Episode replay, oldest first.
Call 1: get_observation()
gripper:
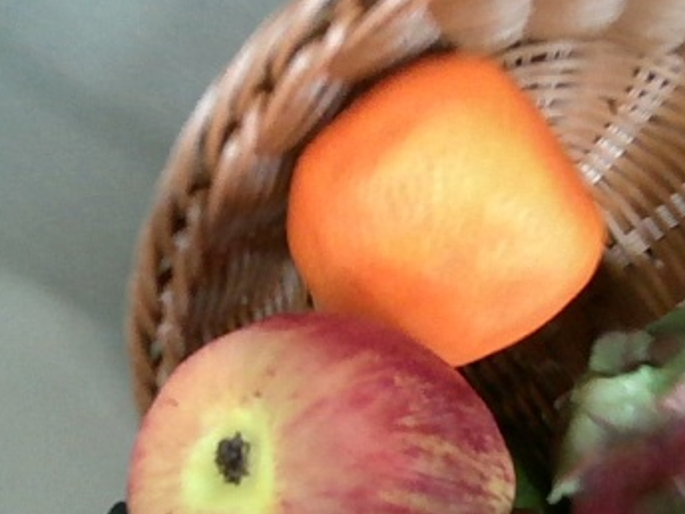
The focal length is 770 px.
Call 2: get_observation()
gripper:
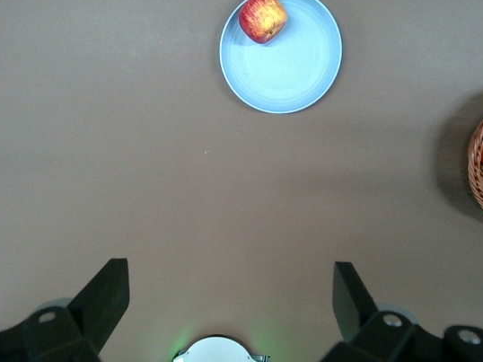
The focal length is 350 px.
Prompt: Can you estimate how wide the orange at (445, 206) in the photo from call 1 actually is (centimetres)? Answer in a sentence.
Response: I'd estimate 6.8 centimeters.

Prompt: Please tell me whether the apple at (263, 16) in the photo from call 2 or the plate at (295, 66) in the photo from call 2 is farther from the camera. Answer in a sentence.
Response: That would be the plate.

